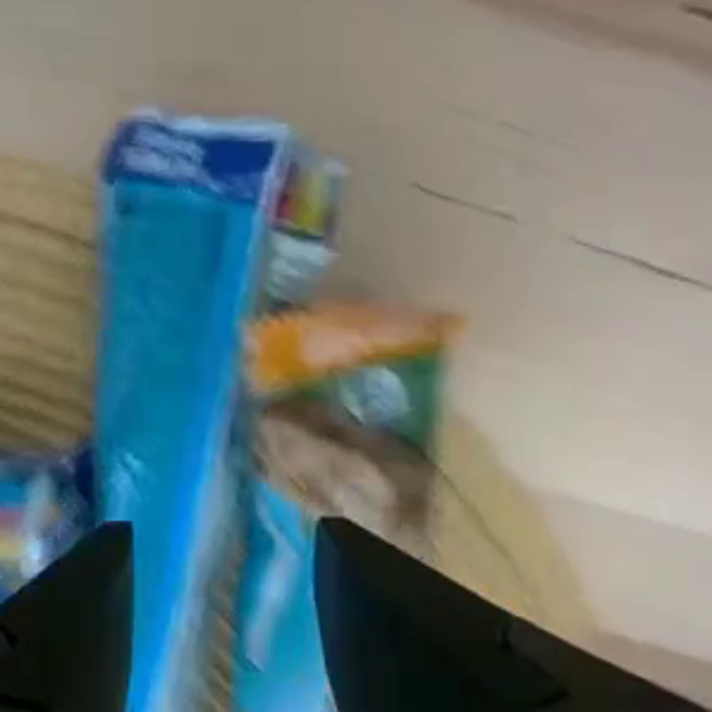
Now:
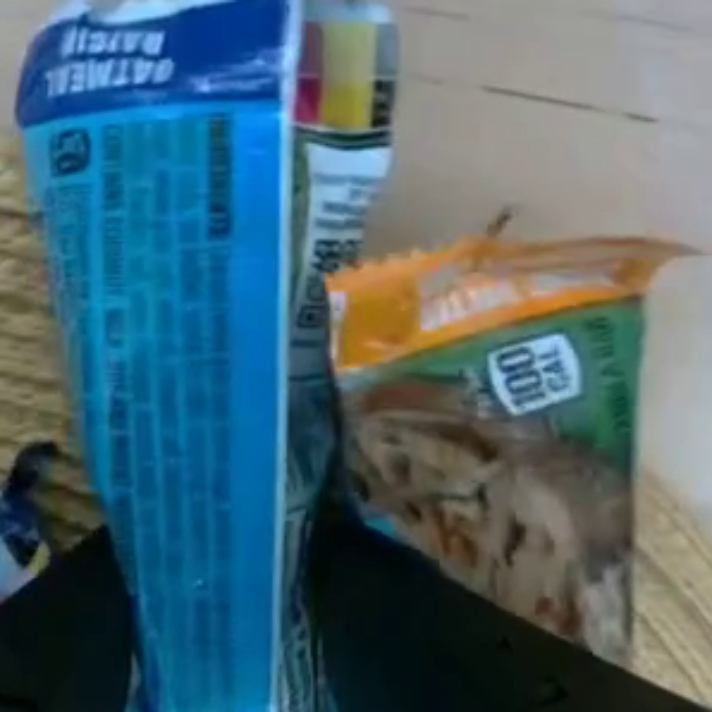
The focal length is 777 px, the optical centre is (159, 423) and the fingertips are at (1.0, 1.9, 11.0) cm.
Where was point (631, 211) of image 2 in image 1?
[493, 276]
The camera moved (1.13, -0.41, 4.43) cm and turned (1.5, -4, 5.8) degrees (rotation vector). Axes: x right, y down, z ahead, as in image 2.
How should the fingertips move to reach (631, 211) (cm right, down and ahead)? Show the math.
Match in image 1: (493, 276)
Lens distortion: small
Without the rotation = (493, 276) rotated by (-1.5, 4, -5.8) degrees = (541, 256)
Shift in x = 541 - 631 = -90 px
Pixels from centre = 541 - 159 = 382 px
Depth = (focal length * move right - pixels from centre * move ahead) / shift = (777 * 1.13 - 382 * 4.43) / (-90) = (878.01 - 1692.26) / (-90) = -814.25 / (-90) = 9.0 cm
Right of the camera = (x - centre x) * depth / focal length = (631 - 159) * 9.0 / 777 = 5.5 cm
Down from the camera = (y - centre y) * depth / focal length = (211 - 423) * 9.0 / 777 = -2.5 cm
Offset = (right, down, depth) - fingertips = (5.5, -2.5, 9.0) - (1.0, 1.9, 11.0) = (4.5, -4.4, -2.0) cm
Between the fingers? no
